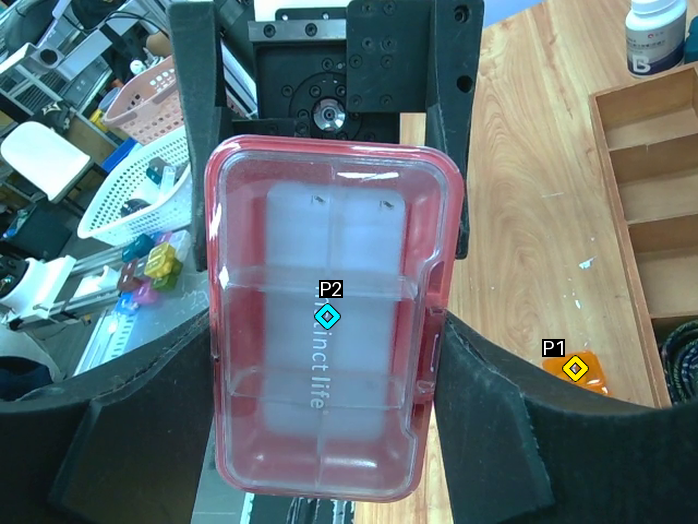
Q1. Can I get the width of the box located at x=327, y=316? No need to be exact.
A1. The estimated width of the box located at x=327, y=316 is 67 mm.

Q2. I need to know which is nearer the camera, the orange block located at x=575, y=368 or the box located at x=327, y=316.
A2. Between the orange block located at x=575, y=368 and the box located at x=327, y=316, the one that comes first in depth is the box.

